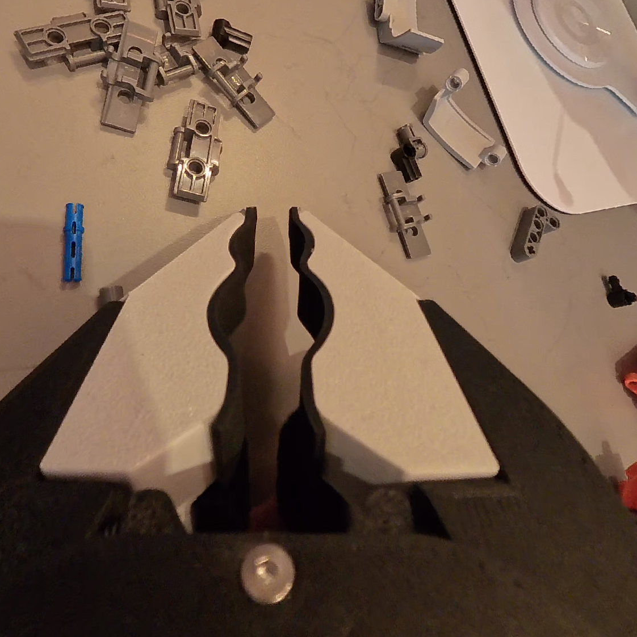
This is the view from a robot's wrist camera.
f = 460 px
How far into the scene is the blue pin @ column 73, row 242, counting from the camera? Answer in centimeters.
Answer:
That's 12.8 cm.
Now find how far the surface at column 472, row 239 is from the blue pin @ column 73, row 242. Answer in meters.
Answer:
Just about 0.163 m.
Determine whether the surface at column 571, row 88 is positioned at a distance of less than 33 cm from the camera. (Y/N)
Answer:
Y
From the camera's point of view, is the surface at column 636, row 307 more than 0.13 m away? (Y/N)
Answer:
Y
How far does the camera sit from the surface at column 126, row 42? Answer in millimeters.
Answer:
About 140 mm from the camera.
